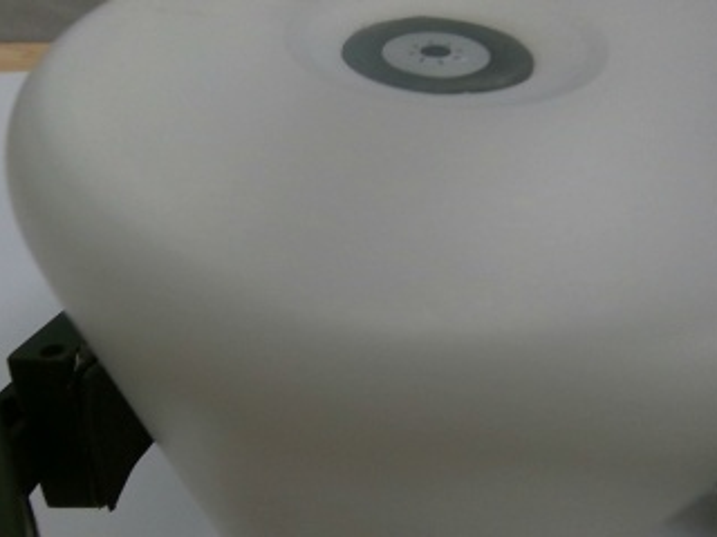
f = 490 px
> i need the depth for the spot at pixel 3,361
about 0.171 m
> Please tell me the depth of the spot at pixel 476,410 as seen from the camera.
about 0.055 m
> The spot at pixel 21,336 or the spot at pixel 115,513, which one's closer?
the spot at pixel 115,513
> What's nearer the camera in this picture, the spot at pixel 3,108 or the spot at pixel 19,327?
the spot at pixel 19,327
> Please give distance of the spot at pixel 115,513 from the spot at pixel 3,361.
about 0.071 m
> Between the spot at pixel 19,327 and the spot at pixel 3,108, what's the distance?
about 0.176 m
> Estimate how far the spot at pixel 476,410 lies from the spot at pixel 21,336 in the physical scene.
about 0.189 m
